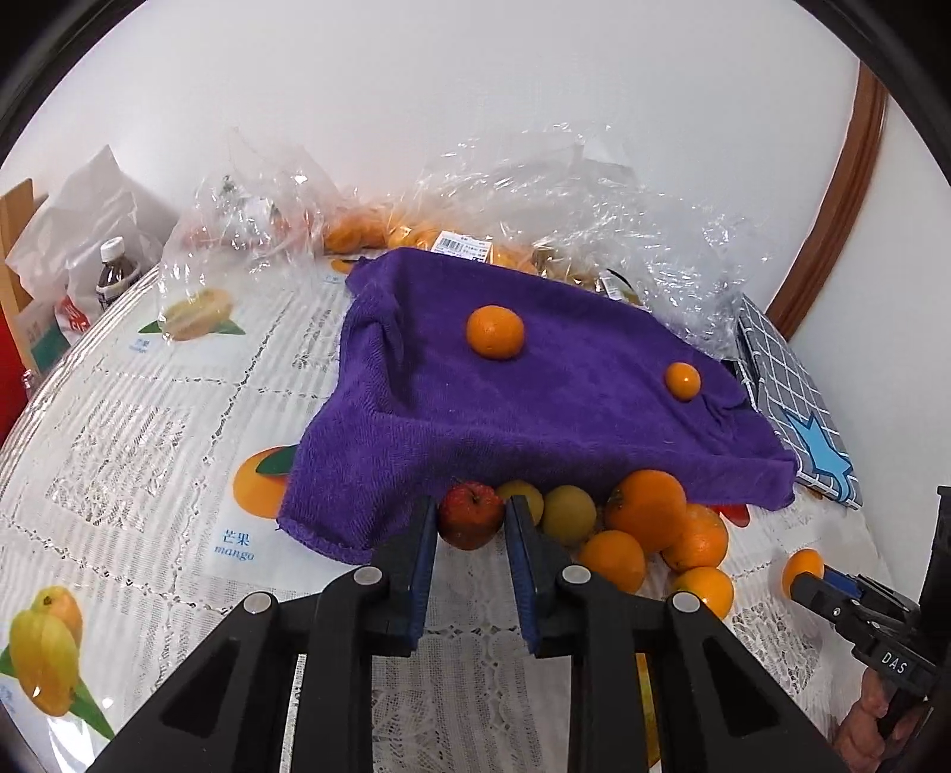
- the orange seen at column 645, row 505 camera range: 14.9cm
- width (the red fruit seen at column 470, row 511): 2.0cm
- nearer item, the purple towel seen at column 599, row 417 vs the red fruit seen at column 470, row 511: The red fruit
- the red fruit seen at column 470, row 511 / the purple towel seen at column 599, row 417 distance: 15.5cm
